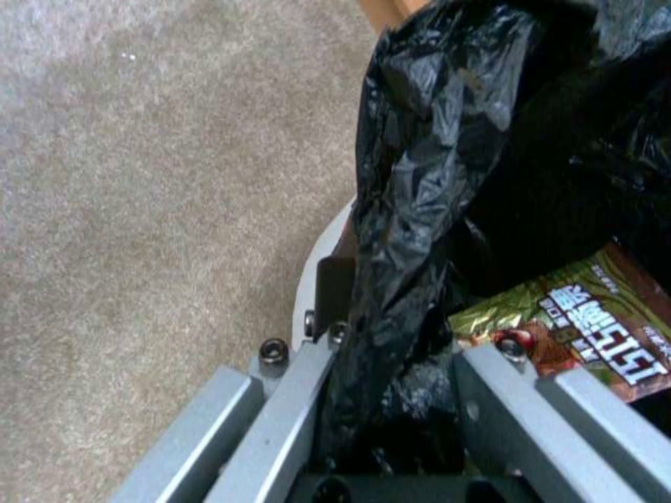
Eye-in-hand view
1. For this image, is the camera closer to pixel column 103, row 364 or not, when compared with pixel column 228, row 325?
yes
